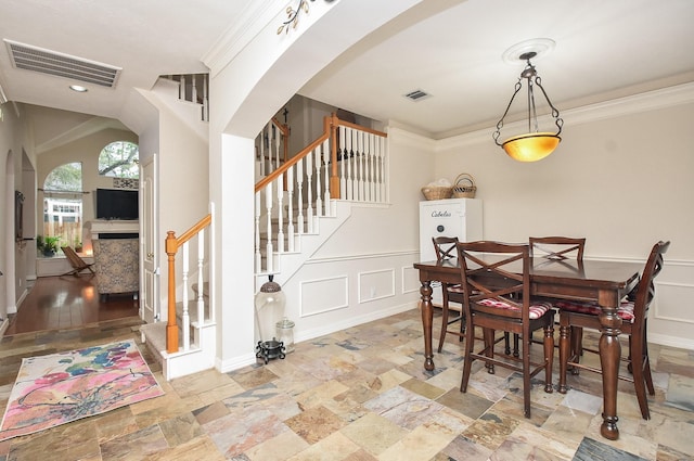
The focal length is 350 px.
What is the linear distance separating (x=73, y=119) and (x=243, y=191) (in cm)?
583

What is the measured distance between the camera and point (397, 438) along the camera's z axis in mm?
1903

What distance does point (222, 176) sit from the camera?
2812 millimetres

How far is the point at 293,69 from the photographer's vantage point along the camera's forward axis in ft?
7.41

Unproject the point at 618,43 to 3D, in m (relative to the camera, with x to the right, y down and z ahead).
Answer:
(2.13, -1.46, 2.70)

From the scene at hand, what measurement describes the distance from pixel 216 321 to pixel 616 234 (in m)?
4.11

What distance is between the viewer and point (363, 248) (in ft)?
13.9

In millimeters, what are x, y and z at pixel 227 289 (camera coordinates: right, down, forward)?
(-982, 480, 2832)

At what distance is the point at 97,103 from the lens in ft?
12.4

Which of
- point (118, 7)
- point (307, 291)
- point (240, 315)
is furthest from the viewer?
point (307, 291)

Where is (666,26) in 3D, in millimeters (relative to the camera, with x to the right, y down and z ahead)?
(2296, -1466, 2484)

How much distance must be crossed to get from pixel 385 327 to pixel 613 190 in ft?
9.46

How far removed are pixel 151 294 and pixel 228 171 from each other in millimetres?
2237

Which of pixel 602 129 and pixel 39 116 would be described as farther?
pixel 39 116

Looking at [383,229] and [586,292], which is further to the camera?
[383,229]

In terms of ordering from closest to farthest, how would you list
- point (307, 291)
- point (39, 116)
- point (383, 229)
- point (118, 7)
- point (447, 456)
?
point (447, 456), point (118, 7), point (307, 291), point (383, 229), point (39, 116)

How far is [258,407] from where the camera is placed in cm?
224

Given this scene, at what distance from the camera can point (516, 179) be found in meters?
4.45

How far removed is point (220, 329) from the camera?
2824 mm

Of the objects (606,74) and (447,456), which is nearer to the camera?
(447,456)

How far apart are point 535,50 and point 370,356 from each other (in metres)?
2.91

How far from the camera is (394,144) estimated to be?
4617 mm

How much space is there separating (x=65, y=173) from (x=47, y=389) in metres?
8.97
